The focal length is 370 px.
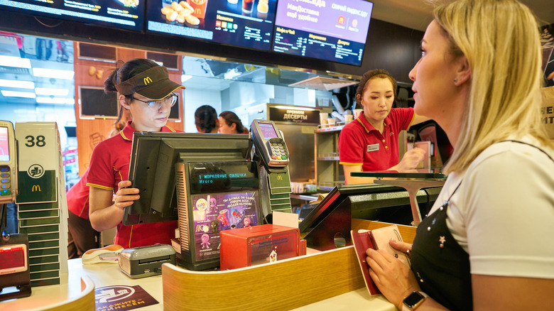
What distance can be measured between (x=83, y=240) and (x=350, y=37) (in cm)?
325

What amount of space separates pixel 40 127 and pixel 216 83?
6359 mm

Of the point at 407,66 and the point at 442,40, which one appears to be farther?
the point at 407,66

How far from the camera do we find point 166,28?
3084 mm

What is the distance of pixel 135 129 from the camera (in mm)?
1888

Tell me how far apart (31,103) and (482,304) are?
27.7 ft

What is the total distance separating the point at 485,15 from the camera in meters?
0.80

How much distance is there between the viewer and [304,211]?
2809mm

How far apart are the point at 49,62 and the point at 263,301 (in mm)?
5205

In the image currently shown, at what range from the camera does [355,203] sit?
129cm

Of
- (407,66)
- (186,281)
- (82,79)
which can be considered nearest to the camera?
(186,281)

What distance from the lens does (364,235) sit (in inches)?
43.4

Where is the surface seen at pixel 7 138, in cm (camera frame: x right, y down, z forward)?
(-72, -5, 99)

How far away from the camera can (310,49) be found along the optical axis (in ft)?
12.5

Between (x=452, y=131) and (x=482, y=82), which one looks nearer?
(x=482, y=82)

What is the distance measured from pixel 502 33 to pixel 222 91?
7.47 m

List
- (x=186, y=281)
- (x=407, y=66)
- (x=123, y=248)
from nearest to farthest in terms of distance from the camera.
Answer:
(x=186, y=281), (x=123, y=248), (x=407, y=66)

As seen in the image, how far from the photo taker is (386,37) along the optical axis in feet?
15.6

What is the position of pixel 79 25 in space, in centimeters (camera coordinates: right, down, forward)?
(-159, -104, 298)

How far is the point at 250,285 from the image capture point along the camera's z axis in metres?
0.88

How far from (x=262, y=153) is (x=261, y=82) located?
322 cm

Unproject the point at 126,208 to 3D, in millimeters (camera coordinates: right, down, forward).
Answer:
(-537, 188, 1320)

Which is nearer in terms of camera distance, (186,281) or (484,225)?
(484,225)
